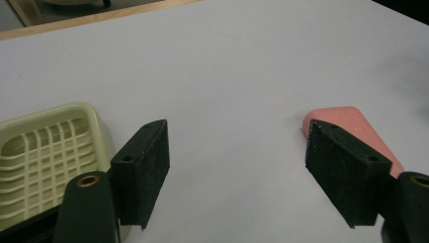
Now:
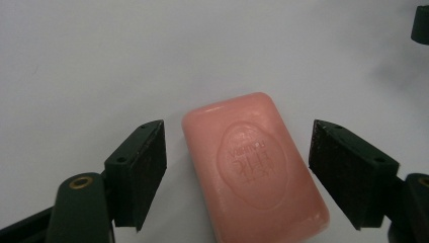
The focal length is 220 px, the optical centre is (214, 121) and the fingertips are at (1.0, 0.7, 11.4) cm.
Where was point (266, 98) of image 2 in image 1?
[356, 109]
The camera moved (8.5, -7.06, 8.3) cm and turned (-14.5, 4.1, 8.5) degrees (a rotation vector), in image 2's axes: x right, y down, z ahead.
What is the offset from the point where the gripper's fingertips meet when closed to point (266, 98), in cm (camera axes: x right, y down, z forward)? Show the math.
In image 1: (356, 109)
Lens distortion: small
Without the rotation = (356, 109) rotated by (14.5, -4.1, -8.5) degrees = (335, 33)
Shift in x = 335 − 266 = 69 px
Pixels from centre = 335 − 214 = 121 px
Depth = (focal length × move right − pixels from centre × move ahead) / shift = (220 × 8.5 − 121 × 8.3) / 69 = (1870 − 1004.3) / 69 = 865.7 / 69 = 12.5 cm
Right of the camera = (x − centre x) × depth / focal length = (266 − 214) × 12.5 / 220 = 3.0 cm
Down from the camera = (y − centre y) × depth / focal length = (98 − 121) × 12.5 / 220 = -1.3 cm
Offset = (right, down, depth) − fingertips = (3.0, -1.3, 12.5) − (1.0, 0.7, 11.4) = (2.0, -2.0, 1.1) cm
Would closing now pinch that exact spot? no
